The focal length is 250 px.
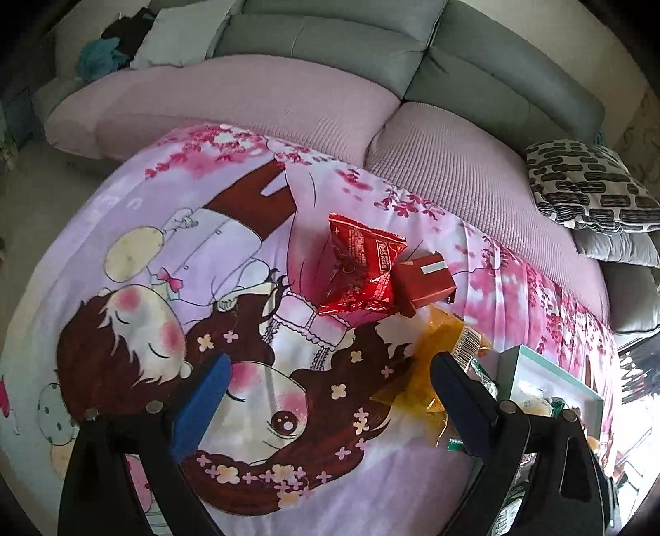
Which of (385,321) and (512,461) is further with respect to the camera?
(385,321)

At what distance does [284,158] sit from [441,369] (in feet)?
0.941

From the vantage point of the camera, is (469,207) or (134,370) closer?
(134,370)

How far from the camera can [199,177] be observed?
9.37 inches

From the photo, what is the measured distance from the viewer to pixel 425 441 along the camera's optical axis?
16.8 cm

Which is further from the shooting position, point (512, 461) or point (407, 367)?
point (407, 367)

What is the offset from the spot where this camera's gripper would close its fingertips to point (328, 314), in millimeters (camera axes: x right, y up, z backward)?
(0, 10, -74)

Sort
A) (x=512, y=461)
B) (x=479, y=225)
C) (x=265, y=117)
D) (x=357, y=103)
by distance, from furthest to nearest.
(x=357, y=103), (x=265, y=117), (x=479, y=225), (x=512, y=461)

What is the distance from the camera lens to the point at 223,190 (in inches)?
9.22

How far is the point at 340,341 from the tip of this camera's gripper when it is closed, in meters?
0.067

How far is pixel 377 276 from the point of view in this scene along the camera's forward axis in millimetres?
178

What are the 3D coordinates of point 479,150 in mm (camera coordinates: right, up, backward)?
(345, 306, -445)

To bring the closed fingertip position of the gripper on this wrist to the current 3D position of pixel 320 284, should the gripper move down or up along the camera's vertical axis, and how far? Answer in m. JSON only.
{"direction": "up", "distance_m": 0.035}

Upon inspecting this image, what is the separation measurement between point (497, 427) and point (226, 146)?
364 millimetres

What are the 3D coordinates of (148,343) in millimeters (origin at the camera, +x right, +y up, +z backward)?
(-140, -46, -157)

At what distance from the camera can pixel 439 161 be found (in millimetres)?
373

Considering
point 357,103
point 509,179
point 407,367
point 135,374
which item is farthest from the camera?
point 357,103

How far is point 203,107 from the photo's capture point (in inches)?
14.07

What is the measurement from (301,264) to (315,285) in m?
0.023

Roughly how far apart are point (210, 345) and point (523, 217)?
0.507 m

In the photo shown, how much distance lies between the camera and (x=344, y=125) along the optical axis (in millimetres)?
398

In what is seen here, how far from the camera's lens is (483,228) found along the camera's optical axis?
12.71 inches

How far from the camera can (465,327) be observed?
0.595 feet

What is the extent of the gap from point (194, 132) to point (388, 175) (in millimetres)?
301

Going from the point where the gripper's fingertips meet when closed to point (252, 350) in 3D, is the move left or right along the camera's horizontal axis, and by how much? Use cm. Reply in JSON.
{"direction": "left", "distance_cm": 5.7}

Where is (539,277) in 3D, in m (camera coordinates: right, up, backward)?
(0.341, 0.010, -0.305)

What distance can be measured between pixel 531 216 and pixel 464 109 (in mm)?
473
